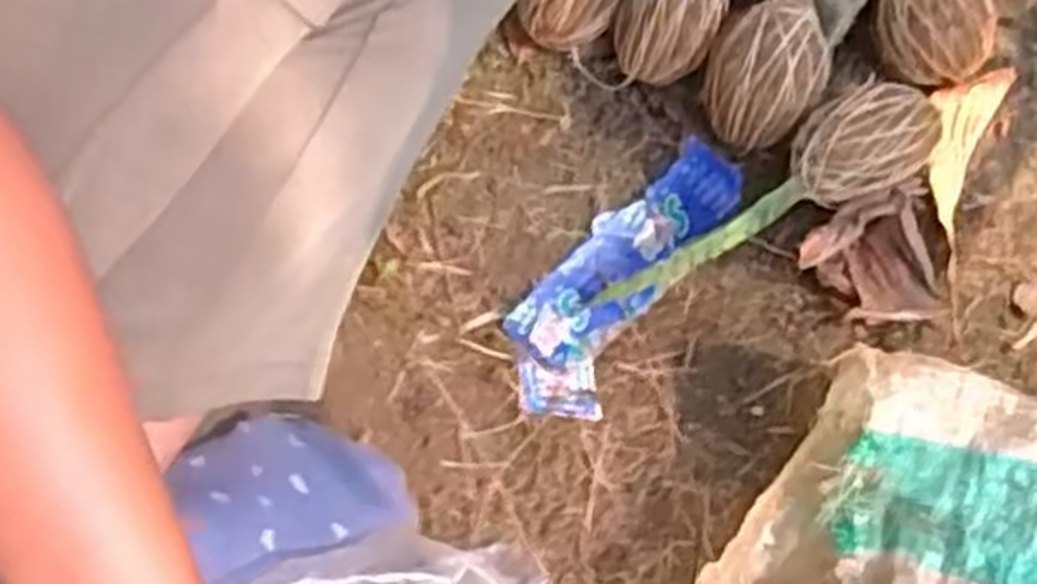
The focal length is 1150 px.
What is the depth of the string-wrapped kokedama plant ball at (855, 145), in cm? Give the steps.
Endpoints: (792, 144), (938, 144)
True size ≈ 8.3 cm
Size in the image = 938 - 792 = 146 px
Distance from the camera = focal length * true size / size in the image = 1150 * 8.3 / 146 = 65.4 cm
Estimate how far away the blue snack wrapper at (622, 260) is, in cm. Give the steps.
Endpoints: (704, 141), (523, 409)
True size ≈ 18.2 cm
Size in the image = sqrt((704 - 523)^2 + (409 - 141)^2) = 323 px
Distance from the camera = focal length * true size / size in the image = 1150 * 18.2 / 323 = 64.8 cm
